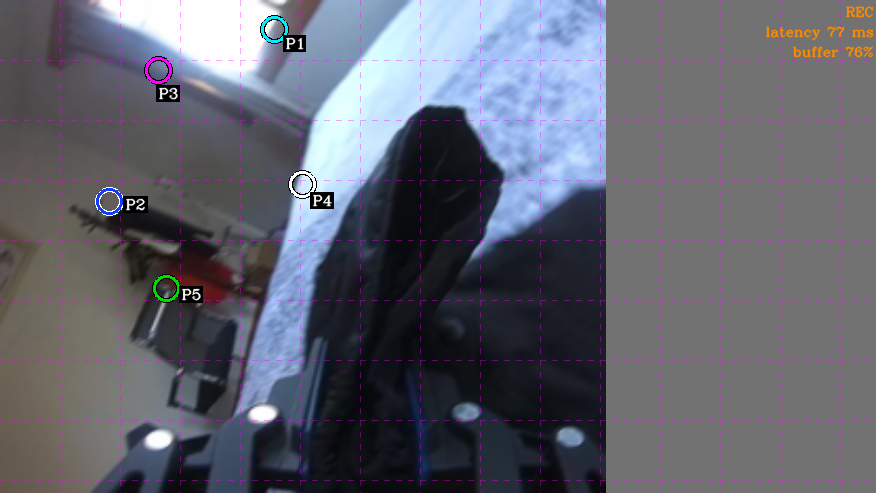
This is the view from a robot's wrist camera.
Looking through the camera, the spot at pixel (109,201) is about 2.74m away.
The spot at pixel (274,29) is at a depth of 1.99m.
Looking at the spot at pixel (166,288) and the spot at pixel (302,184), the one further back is the spot at pixel (166,288).
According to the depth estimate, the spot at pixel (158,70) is 2.29m from the camera.
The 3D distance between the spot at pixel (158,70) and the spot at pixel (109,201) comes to 1.19m.
